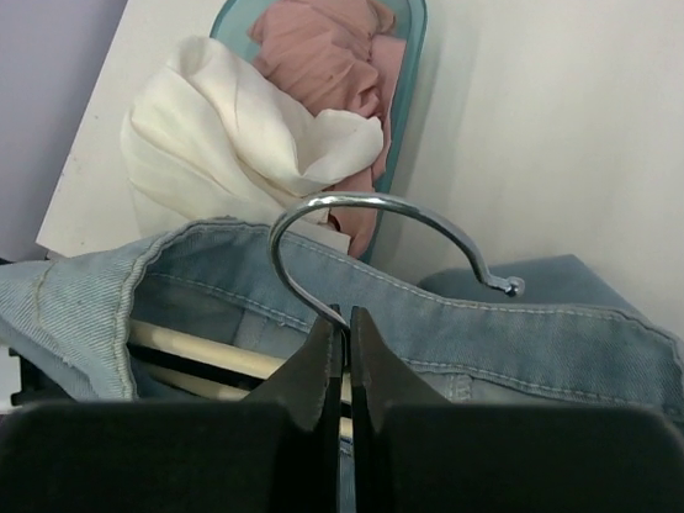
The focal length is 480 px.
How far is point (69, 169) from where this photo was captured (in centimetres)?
73.0

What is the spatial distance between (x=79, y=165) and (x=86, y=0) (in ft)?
0.818

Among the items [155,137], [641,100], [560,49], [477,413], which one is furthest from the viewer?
[560,49]

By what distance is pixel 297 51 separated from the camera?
1.513 ft

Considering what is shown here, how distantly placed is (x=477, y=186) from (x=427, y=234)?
69 mm

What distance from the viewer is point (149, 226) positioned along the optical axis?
1.349 ft

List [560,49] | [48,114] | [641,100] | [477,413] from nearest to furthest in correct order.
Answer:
1. [477,413]
2. [641,100]
3. [560,49]
4. [48,114]

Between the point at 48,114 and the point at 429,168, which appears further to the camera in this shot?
the point at 48,114

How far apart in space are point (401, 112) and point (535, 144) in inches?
5.36

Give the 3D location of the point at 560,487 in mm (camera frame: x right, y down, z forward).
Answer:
(14, 15, 31)

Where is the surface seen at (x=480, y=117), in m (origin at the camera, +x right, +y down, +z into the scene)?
(0.141, -0.141, 0.488)

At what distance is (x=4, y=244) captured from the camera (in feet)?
2.398

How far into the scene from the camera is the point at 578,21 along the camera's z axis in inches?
18.25

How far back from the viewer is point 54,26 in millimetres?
697

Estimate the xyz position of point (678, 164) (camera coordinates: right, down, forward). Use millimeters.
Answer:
(292, -80, 407)

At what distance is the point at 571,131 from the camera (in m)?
0.449

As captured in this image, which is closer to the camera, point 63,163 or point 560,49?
point 560,49

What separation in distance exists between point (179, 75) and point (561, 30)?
0.366m

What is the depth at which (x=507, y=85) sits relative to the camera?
48.2 centimetres

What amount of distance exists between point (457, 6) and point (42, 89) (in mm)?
597

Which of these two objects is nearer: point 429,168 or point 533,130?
point 533,130

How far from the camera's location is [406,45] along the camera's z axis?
449mm

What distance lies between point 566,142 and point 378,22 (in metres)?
0.219
